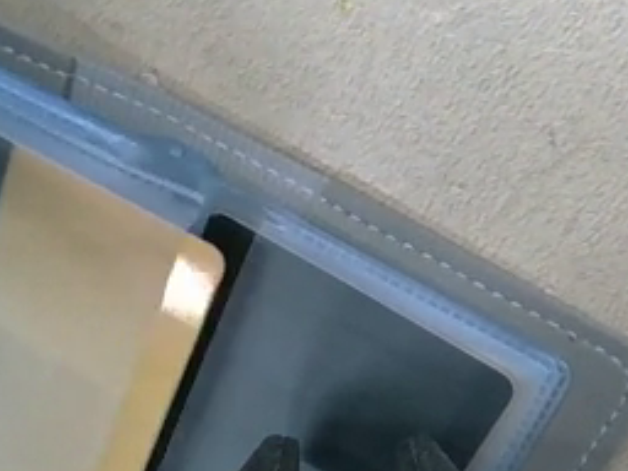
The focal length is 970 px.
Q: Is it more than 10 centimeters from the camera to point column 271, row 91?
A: yes
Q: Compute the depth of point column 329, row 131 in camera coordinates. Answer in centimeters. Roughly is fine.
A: 15 centimeters or so.
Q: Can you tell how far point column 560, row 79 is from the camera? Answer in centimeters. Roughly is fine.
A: Somewhere near 13 centimeters.
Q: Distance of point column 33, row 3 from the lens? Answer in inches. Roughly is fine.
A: Point column 33, row 3 sits about 6 inches away.
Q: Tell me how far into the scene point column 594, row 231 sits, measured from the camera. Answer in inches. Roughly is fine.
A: I'd estimate 5 inches.
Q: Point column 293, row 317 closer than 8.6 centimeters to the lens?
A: no
